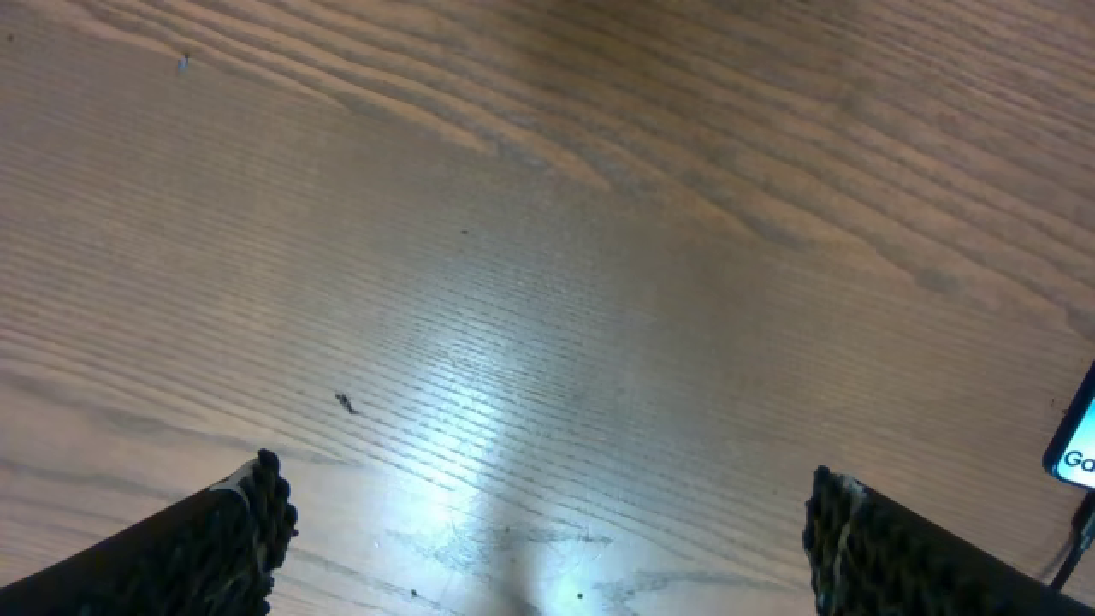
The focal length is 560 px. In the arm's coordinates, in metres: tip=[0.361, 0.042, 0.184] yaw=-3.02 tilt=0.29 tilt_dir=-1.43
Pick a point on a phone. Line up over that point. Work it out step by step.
Phone: at (1070, 454)
Where the gripper would land: (551, 312)
Error right in the picture ≈ 0.273 m
Error up in the picture ≈ -0.071 m
Picture right, in the arm's axes = (cos(yaw), sin(yaw)) = (cos(-3.02), sin(-3.02)) = (-0.993, -0.121)
Picture up, in the arm's axes = (-sin(yaw), cos(yaw)) = (0.121, -0.993)
Move = error right * picture right + error up * picture up = 0.273 * (-0.993, -0.121) + (-0.071) * (0.121, -0.993) = (-0.280, 0.037) m
New position = tip + move = (0.361, 0.042) + (-0.280, 0.037) = (0.081, 0.079) m
Distance to move = sqrt((-0.280)^2 + 0.037^2) = 0.282 m
Lined up to begin with (within 0.02 m)? 0.282 >= 0.02, so no
